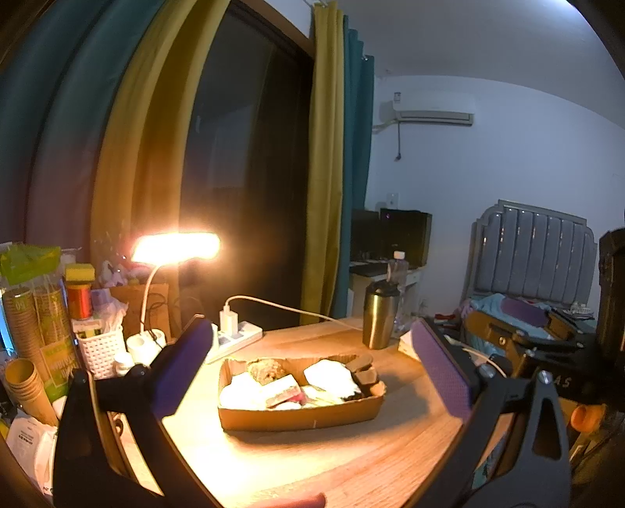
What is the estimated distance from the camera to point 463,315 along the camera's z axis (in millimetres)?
1529

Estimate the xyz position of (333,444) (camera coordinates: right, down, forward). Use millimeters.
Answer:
(35, 290, 276)

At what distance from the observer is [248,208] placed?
1014 mm

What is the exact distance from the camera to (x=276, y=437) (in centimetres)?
28.5

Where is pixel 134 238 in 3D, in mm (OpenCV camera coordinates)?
(-425, -34, 463)

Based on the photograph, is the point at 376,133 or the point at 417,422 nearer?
the point at 417,422

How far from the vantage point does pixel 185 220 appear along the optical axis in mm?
764

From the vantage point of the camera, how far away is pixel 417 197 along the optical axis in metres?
2.04

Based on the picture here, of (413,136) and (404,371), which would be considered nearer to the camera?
(404,371)

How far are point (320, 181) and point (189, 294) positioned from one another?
2.453 feet

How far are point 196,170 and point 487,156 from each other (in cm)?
233.2

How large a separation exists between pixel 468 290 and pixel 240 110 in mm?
2199

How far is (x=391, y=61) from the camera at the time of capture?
175.2cm

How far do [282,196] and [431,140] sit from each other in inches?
67.93

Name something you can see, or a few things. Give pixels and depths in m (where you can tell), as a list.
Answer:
- lit desk lamp (176, 246): 0.299 m
- pink-edged sponge (283, 391): 0.325 m
- brownish fuzzy ball (268, 370): 0.370 m
- wooden table (313, 461)
- shallow cardboard tray (301, 416): 0.287 m
- steel tumbler (379, 317): 0.549 m

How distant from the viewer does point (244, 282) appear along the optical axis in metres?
0.95

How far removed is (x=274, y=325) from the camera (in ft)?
3.57

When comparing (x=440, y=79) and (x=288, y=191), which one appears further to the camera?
(x=440, y=79)
